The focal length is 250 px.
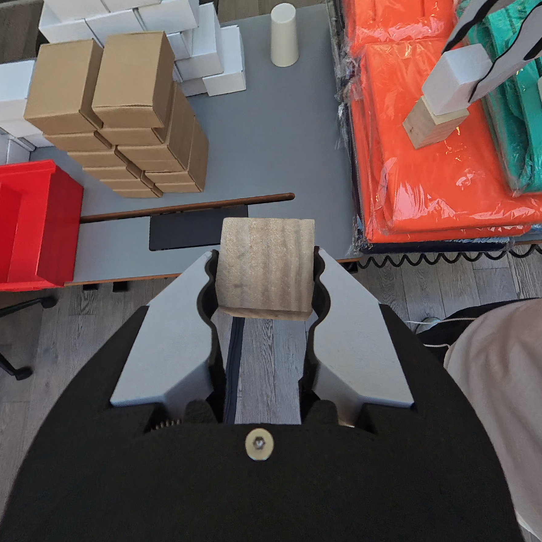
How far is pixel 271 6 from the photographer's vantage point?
171.6 cm

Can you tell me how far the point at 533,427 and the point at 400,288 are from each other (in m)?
1.073

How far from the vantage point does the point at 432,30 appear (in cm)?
45.5

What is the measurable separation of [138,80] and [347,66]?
0.379 meters

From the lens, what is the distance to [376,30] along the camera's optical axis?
0.459 meters

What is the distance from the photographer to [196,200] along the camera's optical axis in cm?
62.6

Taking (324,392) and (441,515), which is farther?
(324,392)

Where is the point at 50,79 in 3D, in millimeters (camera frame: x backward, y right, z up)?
(-414, -376, 324)

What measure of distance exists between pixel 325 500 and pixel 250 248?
0.337 ft

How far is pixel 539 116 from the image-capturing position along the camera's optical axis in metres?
0.345

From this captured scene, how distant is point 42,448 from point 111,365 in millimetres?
21

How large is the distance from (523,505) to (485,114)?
0.514m

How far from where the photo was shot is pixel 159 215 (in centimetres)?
62.7

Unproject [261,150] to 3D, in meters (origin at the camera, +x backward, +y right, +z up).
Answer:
(-0.639, -0.027, 0.312)

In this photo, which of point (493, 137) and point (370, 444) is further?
point (493, 137)

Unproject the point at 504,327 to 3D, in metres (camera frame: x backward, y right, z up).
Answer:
(-0.319, 0.297, -0.072)

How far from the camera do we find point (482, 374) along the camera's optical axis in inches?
12.22

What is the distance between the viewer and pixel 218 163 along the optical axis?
643 mm

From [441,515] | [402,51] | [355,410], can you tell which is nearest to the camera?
[441,515]

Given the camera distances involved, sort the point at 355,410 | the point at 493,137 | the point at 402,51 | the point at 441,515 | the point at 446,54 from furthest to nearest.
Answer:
the point at 402,51, the point at 493,137, the point at 446,54, the point at 355,410, the point at 441,515

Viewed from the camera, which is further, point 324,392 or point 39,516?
point 324,392

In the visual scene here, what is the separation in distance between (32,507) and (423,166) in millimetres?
489

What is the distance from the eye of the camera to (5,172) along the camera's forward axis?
1.953ft
